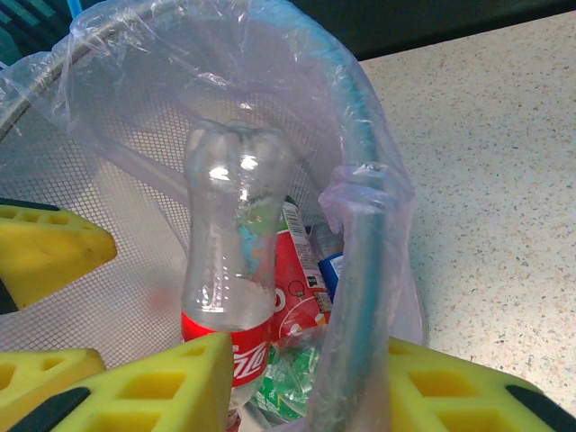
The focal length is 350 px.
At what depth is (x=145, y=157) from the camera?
26.2 centimetres

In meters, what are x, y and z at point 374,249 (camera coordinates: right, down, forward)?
(0.018, 0.006, 0.074)

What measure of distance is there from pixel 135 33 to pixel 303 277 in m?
0.193

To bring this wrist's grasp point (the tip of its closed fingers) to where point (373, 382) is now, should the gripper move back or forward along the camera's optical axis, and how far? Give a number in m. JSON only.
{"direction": "back", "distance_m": 0.024}

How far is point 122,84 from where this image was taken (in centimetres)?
21.9

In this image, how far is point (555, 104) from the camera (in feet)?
1.110

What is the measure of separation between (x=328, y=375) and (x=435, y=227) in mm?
311

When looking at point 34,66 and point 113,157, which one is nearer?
point 34,66

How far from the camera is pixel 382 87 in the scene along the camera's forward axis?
0.442 m

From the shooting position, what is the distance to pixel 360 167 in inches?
3.27

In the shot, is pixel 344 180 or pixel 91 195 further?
pixel 91 195

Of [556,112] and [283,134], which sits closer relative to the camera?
[283,134]

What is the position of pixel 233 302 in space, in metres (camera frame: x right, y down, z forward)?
(-0.033, 0.050, 0.210)

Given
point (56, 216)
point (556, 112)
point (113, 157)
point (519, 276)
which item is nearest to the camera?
point (56, 216)

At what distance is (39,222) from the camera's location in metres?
0.173

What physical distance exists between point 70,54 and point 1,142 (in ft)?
0.230

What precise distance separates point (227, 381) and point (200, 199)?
0.144 meters

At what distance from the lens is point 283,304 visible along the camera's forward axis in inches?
10.24

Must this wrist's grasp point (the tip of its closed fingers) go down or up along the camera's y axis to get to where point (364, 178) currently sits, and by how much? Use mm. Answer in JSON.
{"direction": "up", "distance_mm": 44}

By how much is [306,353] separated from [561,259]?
0.749 ft

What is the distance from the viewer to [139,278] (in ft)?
0.959

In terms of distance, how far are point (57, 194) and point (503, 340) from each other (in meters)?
0.360

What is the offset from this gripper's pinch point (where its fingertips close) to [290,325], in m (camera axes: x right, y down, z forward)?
(-0.001, 0.042, 0.162)

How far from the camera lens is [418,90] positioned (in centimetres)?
41.7

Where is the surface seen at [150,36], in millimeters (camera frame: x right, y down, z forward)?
(-77, -101, 193)

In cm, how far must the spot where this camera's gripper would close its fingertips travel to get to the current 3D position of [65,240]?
14.2

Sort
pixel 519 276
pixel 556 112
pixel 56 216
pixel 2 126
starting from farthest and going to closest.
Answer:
pixel 556 112, pixel 519 276, pixel 2 126, pixel 56 216
